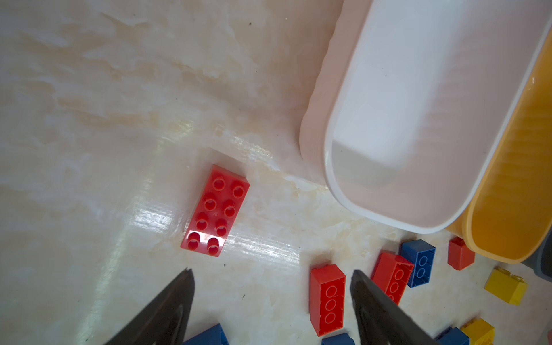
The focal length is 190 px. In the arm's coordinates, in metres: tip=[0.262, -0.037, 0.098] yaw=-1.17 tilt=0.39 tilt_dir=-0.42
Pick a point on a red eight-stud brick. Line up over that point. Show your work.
Red eight-stud brick: pixel (216, 210)
Spot straight below the gripper: (241, 207)
Error right in the image ~ -0.023 m
Error up in the image ~ 0.007 m
Image right, in the arm's axes = (cos(yaw), sin(yaw)) = (cos(-1.17), sin(-1.17)) = (0.390, -0.921)
Image up, in the arm's axes = (-sin(yaw), cos(yaw)) = (0.921, 0.390)
Move = error right * image right + error up * image up = -0.023 * (0.390, -0.921) + 0.007 * (0.921, 0.390) = (-0.003, 0.024) m
Goal = tip + move = (0.262, -0.037) + (-0.003, 0.024) = (0.259, -0.013) m
Length of the move = sqrt((-0.003)**2 + 0.024**2) = 0.024 m
Lined up before the move (within 0.02 m)? 0.024 >= 0.02, so no
